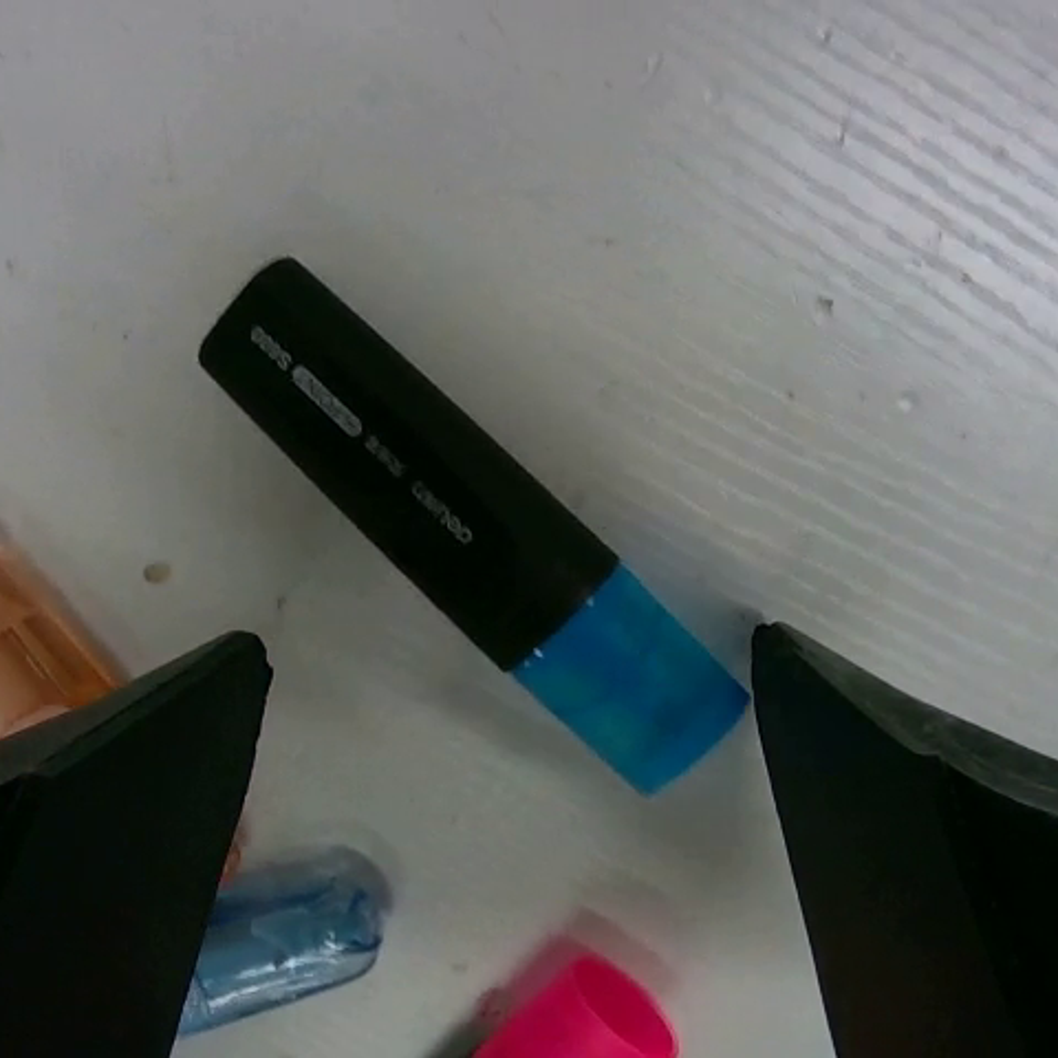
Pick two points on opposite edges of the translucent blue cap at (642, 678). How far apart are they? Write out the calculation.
Physical size ~ 2.4 cm
Opposite edges: (582, 737), (688, 634)
Size in the image = sqrt((688 - 582)**2 + (737 - 634)**2) = 148 px
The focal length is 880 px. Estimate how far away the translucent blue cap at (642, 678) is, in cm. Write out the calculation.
Depth = focal length * physical size / size in the image = 880 * 2.4 / 148 = 14.3 cm
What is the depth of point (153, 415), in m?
0.152
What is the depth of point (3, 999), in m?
0.076
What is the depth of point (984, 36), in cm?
12.3
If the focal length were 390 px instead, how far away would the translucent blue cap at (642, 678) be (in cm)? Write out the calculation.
Depth = focal length * physical size / size in the image = 390 * 2.4 / 148 = 6.3 cm
